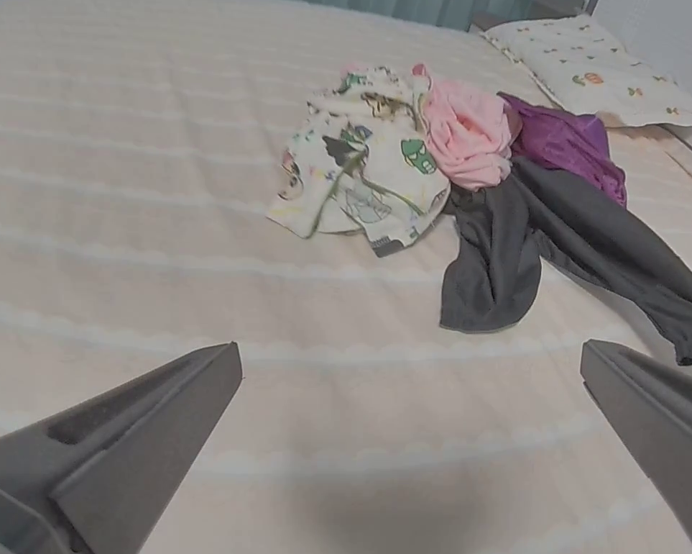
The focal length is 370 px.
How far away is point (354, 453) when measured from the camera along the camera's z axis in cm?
24.4

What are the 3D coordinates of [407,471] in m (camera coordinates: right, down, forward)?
(0.036, 0.129, 0.240)

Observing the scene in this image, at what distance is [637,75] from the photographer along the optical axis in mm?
662

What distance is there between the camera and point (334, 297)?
31.9 centimetres

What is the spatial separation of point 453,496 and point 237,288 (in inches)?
8.56

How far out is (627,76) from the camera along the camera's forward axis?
2.171ft

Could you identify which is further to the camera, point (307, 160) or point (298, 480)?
point (307, 160)

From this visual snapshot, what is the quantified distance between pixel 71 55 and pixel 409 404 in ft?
2.428

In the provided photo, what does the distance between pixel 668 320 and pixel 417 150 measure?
12.17 inches

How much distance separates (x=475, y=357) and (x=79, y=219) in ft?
1.219

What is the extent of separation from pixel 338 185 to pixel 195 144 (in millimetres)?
197

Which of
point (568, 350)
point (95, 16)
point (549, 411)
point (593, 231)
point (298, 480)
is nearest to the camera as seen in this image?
point (298, 480)

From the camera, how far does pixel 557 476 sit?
24.0 cm

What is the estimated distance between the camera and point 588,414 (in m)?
0.272

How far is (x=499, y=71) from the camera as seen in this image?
80.1 cm

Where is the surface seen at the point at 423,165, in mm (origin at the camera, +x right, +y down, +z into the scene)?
(78, -111, 360)

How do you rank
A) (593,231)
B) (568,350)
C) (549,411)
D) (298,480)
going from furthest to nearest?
(593,231), (568,350), (549,411), (298,480)

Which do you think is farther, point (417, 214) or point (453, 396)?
point (417, 214)

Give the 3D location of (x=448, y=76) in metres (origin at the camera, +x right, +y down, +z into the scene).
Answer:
(0.217, -0.428, 0.706)

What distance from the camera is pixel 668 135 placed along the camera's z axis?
70.0 cm

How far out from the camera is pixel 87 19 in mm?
629

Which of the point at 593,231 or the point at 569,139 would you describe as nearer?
the point at 593,231

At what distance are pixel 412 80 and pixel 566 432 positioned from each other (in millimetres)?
404
